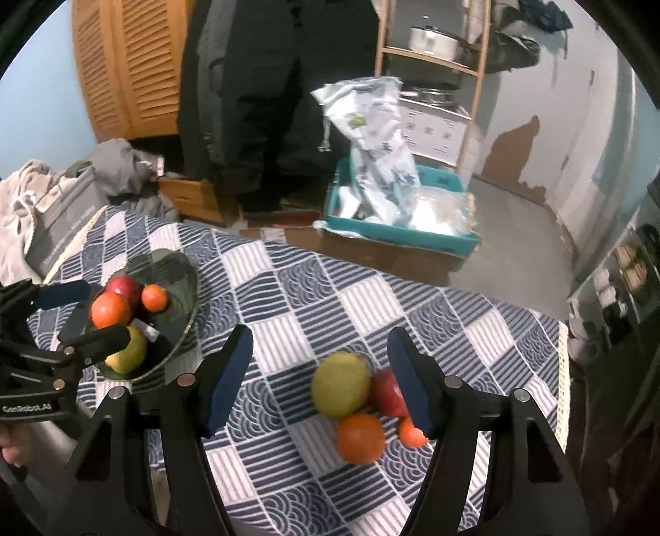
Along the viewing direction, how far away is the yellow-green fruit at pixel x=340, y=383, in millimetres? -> It's roughly 255 mm from the lens.
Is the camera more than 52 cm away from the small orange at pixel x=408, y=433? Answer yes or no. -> No
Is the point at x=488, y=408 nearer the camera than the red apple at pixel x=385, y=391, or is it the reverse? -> The point at x=488, y=408 is closest.
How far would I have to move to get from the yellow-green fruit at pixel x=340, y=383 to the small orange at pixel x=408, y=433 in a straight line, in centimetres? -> 10.6 cm
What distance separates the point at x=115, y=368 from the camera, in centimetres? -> Roughly 25.4 cm.
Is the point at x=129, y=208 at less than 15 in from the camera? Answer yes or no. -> No
